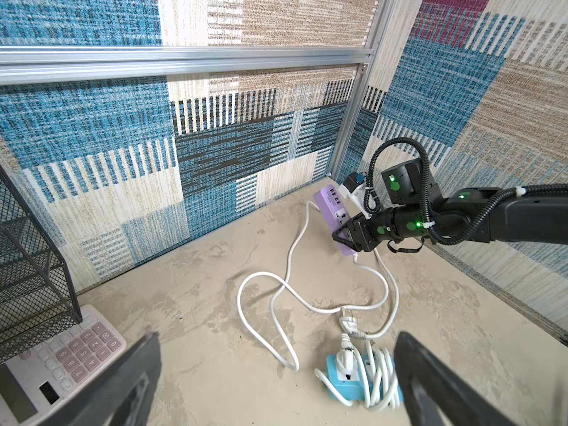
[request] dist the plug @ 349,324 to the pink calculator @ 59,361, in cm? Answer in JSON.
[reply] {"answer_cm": 48.3}
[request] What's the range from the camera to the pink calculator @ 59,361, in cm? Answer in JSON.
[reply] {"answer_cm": 35.9}
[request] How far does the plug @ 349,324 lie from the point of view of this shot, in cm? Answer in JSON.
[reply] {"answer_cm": 47.5}
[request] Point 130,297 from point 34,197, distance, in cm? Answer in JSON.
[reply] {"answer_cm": 22.7}
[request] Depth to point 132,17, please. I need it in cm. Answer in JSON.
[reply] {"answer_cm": 29.1}
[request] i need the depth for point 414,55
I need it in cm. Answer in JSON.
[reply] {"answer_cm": 60.1}
